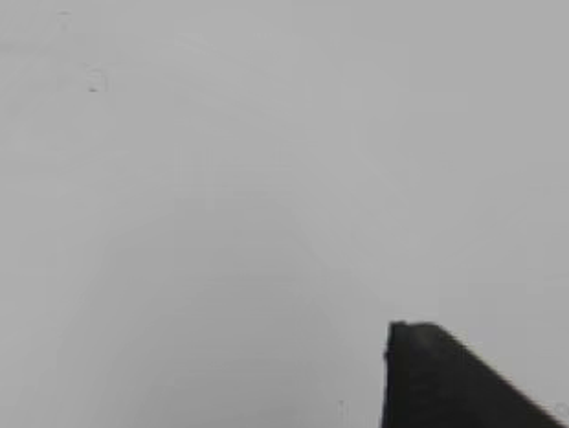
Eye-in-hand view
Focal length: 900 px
[request] Which is farther from the spot the photo was taken from, point (270, 177) or point (329, 405)? Answer in a sentence.
[reply] Point (270, 177) is farther.
[request] I want to know how far point (292, 184) is from point (270, 177). Answer in a sentence.
[reply] My estimate is 1.1cm.
[request] Now find how far point (21, 138) is from point (4, 92). Tell me briefly.
[reply] roughly 3.3cm
